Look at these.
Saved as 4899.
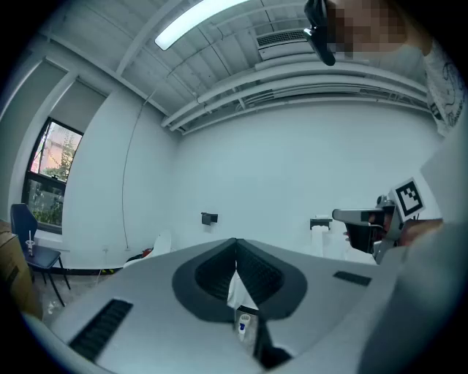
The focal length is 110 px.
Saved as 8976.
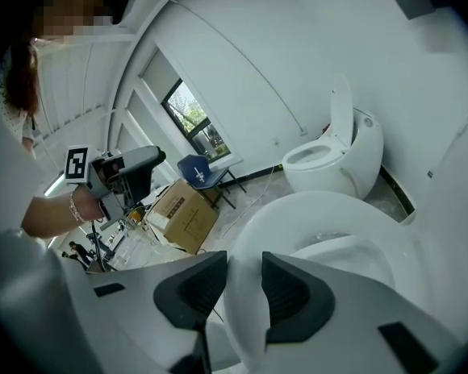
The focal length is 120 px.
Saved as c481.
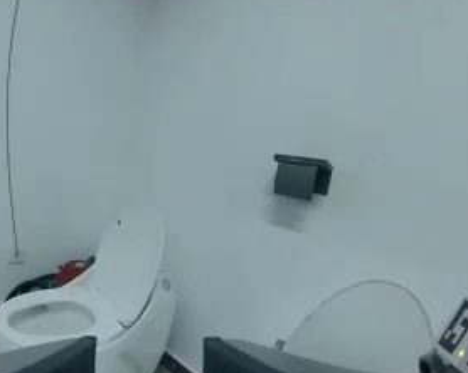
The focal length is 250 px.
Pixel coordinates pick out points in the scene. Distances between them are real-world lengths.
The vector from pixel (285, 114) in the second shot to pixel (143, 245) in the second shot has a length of 3.38 m.
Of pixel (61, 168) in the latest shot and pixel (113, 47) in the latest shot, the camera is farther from pixel (113, 47) in the latest shot.
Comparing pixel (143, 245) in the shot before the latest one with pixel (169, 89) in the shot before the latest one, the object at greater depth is pixel (143, 245) in the shot before the latest one.
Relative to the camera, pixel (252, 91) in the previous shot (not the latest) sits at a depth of 1.09 m.
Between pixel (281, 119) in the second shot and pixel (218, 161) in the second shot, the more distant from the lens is pixel (218, 161) in the second shot.
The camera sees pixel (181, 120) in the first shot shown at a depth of 1.65 m.
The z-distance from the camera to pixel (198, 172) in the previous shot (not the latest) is 1.48 m.
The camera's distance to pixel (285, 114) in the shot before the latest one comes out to 1.12 m.
